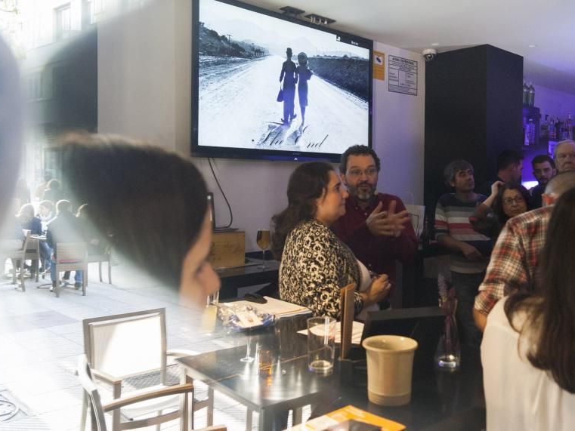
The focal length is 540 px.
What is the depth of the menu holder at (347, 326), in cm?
149.4
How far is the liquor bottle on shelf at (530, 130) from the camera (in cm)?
605.1
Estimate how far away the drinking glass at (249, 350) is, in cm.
166.0
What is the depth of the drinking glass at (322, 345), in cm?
161.0
